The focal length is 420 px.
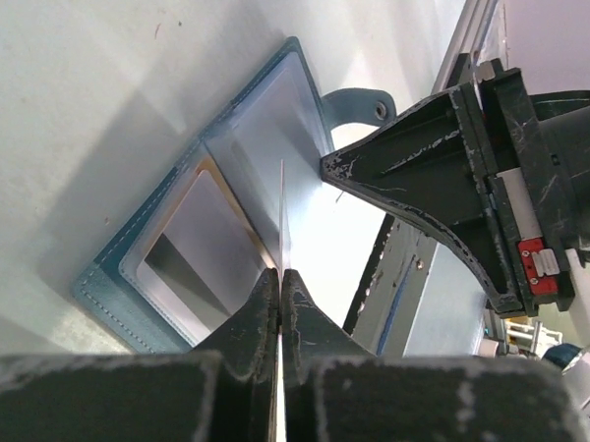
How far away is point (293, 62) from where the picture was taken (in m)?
0.204

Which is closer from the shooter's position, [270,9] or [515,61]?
[270,9]

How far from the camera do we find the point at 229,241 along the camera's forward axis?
0.183m

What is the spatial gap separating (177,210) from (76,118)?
45 millimetres

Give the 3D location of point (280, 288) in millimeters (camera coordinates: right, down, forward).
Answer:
(-4, 19, 122)

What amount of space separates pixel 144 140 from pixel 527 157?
142mm

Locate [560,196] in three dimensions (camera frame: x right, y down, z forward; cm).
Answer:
(9.4, -0.9, 15.2)

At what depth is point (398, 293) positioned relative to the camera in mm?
382

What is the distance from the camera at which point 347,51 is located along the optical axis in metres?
0.264

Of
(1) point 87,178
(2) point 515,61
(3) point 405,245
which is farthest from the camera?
(2) point 515,61

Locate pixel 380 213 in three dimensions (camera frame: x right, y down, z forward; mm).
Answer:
(67, -6, 336)

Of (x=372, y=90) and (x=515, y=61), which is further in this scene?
(x=515, y=61)

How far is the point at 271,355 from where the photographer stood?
3.08 inches

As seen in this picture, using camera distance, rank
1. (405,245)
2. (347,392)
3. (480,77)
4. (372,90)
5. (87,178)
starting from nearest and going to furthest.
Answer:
(347,392) → (87,178) → (480,77) → (372,90) → (405,245)

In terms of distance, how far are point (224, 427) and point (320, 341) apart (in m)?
0.045

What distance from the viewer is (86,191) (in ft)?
0.446

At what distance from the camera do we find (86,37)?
13.0cm

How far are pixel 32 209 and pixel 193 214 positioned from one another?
0.179 ft

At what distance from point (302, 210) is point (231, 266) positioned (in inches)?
2.30

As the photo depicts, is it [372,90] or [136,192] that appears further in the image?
[372,90]

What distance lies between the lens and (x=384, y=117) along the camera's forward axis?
0.222 m

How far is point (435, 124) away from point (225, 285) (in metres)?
0.123

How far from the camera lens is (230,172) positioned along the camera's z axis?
7.10 inches
